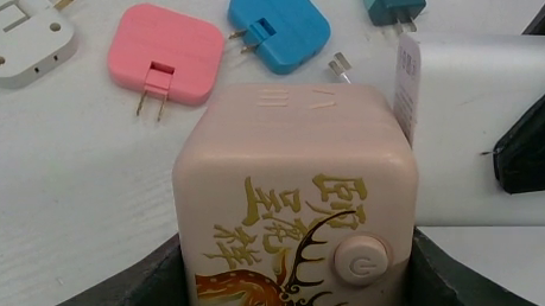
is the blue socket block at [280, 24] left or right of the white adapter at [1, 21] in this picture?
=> right
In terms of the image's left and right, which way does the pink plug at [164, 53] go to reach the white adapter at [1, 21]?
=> left
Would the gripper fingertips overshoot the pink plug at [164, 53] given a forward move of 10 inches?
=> Yes
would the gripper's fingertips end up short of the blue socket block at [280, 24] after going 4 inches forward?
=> Yes
